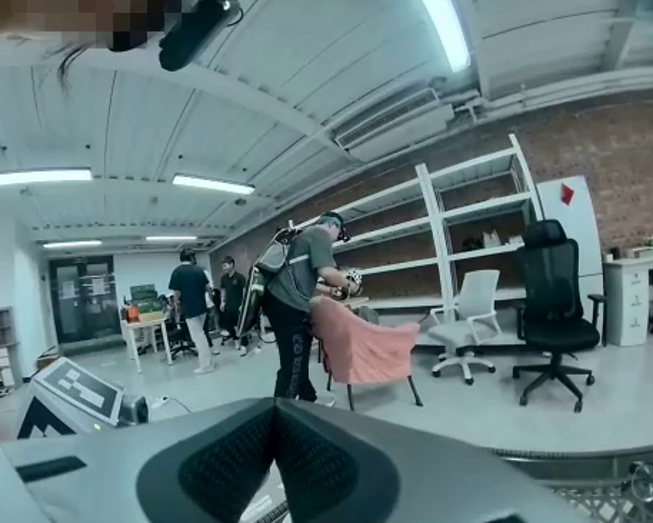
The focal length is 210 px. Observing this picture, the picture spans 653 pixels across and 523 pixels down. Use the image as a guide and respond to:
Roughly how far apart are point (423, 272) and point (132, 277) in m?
5.453

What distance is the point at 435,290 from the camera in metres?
2.420

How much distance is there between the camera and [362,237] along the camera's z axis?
2.423 metres

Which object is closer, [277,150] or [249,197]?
[277,150]

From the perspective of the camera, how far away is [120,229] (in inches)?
118.30

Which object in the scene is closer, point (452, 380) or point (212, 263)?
point (452, 380)

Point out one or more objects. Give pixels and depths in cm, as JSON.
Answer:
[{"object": "pink chair", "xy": [372, 349], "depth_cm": 116.8}]

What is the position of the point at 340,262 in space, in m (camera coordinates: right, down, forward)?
(0.205, 0.009, 3.126)

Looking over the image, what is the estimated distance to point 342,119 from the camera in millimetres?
2072

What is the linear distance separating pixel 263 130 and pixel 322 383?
2608 mm

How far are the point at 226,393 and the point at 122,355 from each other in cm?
294.2

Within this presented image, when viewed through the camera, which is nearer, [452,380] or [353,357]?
[353,357]

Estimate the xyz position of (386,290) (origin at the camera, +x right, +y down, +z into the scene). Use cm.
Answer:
(76.3, 35.8, 274.8)

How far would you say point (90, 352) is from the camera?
2.539m

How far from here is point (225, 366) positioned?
223.2cm

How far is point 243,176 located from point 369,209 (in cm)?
186.3

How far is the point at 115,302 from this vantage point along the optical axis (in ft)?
10.922

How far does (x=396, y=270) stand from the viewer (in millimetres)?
2688
